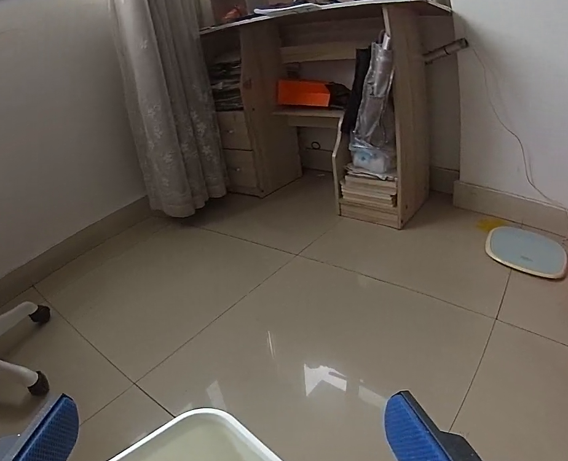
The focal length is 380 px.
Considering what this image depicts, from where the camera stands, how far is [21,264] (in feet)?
3.732

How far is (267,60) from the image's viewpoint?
141.7 centimetres

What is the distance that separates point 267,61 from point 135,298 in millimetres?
1032

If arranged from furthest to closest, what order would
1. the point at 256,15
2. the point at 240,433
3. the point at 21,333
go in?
the point at 256,15
the point at 21,333
the point at 240,433

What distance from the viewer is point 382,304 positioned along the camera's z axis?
0.878 metres

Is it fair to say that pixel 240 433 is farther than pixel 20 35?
No

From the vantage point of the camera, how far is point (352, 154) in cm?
122.7

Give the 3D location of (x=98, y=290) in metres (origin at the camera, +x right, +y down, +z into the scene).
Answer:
(-0.578, 0.174, 1.073)

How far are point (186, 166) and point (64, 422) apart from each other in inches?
51.13

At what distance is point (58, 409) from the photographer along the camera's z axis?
0.081 meters

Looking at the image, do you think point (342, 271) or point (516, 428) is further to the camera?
point (342, 271)

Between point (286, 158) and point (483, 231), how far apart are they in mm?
855

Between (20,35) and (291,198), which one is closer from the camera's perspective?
(20,35)

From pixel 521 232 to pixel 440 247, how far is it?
0.323 meters

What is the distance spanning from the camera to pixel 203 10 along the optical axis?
1.496 metres

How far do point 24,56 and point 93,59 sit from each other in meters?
0.280

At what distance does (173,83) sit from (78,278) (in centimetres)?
74.5

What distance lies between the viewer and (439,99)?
1221 mm

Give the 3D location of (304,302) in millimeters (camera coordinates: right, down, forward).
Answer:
(51, 175, 916)

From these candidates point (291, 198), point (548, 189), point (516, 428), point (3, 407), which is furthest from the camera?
point (291, 198)

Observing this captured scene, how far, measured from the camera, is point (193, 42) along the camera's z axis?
1.240 metres

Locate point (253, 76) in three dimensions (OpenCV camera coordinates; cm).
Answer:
(-10.0, -59.7, 137.5)

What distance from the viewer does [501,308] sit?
2.627 feet
